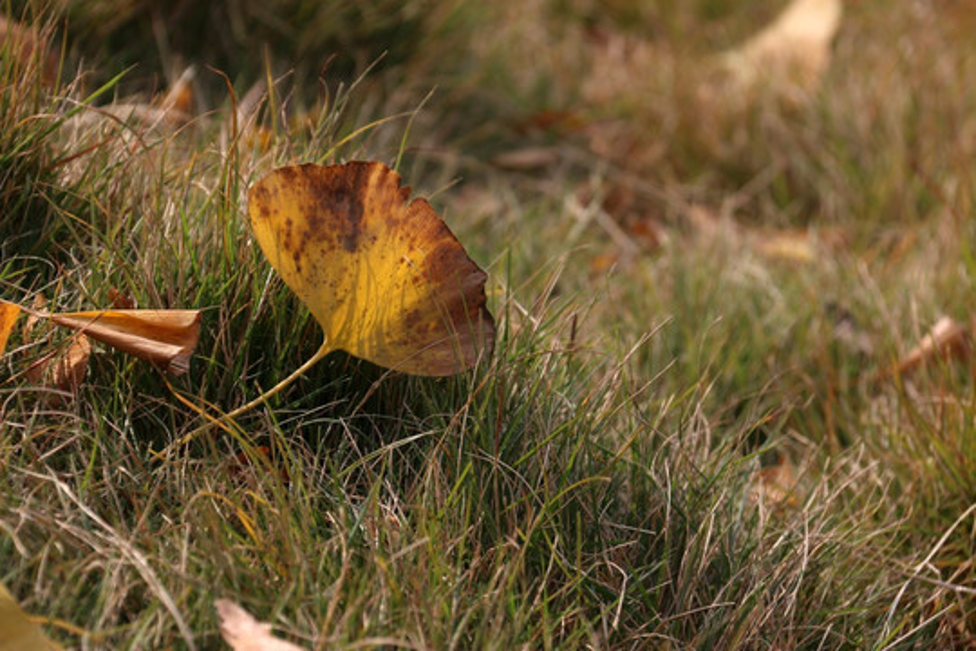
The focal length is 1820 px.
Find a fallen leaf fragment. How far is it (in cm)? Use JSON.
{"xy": [373, 266], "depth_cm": 39.9}
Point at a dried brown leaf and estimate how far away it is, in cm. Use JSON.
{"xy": [143, 333], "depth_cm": 39.5}
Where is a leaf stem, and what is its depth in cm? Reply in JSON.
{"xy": [252, 404], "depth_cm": 39.6}
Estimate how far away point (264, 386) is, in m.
0.42
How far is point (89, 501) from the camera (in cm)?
38.0
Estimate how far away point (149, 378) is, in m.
0.41
